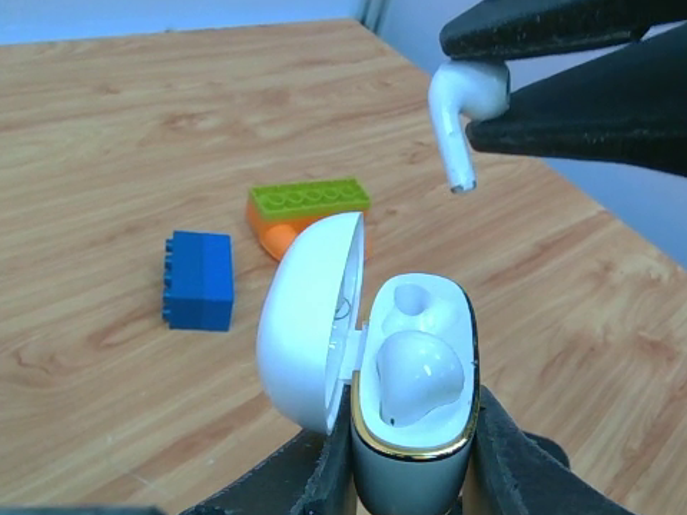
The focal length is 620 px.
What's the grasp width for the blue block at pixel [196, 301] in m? 0.043 m
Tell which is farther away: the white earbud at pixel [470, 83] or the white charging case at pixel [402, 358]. the white earbud
